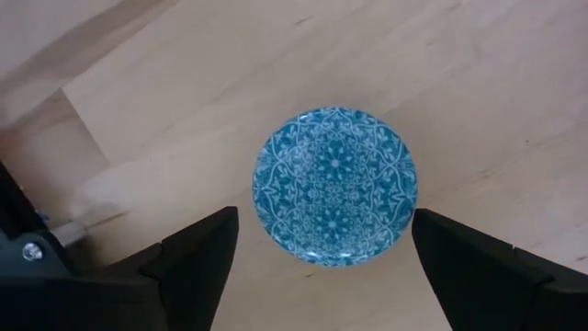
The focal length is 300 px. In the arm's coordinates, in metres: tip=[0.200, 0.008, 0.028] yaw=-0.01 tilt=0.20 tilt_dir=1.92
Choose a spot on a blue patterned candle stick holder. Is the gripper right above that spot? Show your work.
Blue patterned candle stick holder: pixel (335, 185)
Where the gripper would land: (324, 216)
Error right in the picture: about 0.005 m
Error up in the picture: about 0.012 m
Picture right, in the arm's axes = (cos(yaw), sin(yaw)) = (cos(-0.01), sin(-0.01)) = (1.000, -0.010)
Picture up, in the arm's axes = (-sin(yaw), cos(yaw)) = (0.010, 1.000)
Move = error right * picture right + error up * picture up = 0.005 * (1.000, -0.010) + 0.012 * (0.010, 1.000) = (0.005, 0.012) m
Target = tip + move = (0.200, 0.008) + (0.005, 0.012) = (0.205, 0.020) m
Length of the move = sqrt(0.005^2 + 0.012^2) = 0.013 m
Lined up (within 0.02 m)? 0.013 < 0.02, so yes
